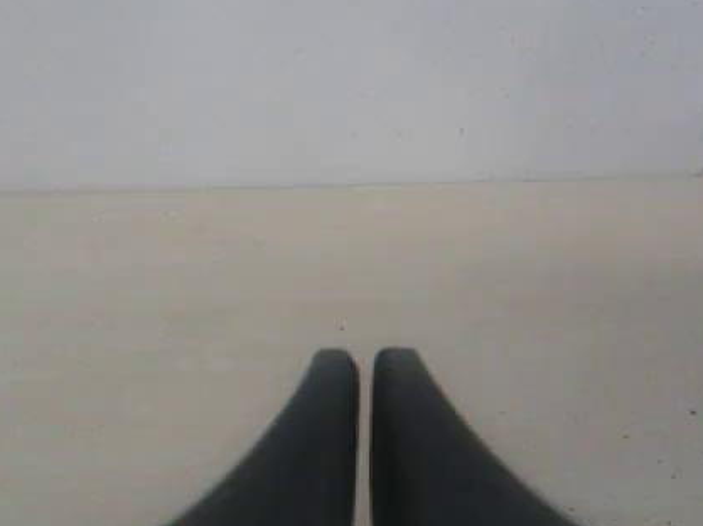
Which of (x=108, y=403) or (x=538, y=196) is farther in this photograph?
(x=538, y=196)

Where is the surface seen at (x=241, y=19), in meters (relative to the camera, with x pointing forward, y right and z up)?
(0.621, -0.083, 0.184)

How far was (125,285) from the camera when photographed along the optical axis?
56.2 cm

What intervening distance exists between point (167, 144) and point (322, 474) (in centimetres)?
62.2

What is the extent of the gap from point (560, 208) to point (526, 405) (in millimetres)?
255

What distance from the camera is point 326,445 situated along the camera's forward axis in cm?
8.8

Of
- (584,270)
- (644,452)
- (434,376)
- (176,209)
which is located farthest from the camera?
(176,209)

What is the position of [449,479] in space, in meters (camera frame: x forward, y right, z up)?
(0.081, 0.009, -0.021)

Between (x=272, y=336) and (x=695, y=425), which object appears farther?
(x=272, y=336)

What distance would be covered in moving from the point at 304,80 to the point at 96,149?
0.178m

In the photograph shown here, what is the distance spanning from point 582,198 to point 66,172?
0.424 metres

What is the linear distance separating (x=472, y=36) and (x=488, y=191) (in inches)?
5.07

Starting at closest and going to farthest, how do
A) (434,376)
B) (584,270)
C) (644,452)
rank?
1. (644,452)
2. (434,376)
3. (584,270)

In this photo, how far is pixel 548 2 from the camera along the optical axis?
62.3 cm

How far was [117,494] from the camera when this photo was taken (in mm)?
397

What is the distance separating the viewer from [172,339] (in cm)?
50.6

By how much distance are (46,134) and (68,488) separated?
355mm

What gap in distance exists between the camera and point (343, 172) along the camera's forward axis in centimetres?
69.4

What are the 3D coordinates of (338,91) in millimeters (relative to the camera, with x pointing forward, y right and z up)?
(655, -11, 136)

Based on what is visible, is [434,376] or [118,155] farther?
[118,155]

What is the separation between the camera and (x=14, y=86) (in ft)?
2.114

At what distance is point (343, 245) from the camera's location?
608 mm

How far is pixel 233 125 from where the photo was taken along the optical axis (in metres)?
0.667
